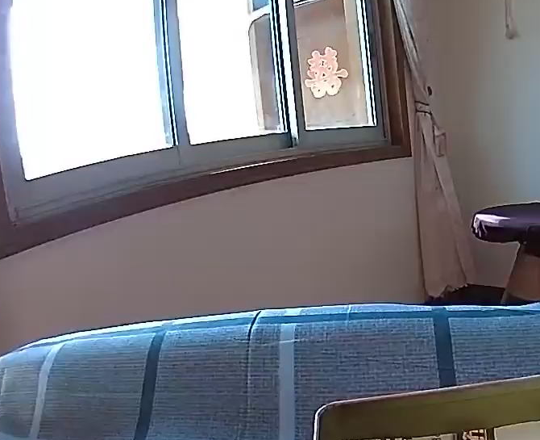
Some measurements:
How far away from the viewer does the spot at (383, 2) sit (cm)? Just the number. 218
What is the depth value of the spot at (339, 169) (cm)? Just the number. 195
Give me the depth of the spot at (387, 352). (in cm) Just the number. 31
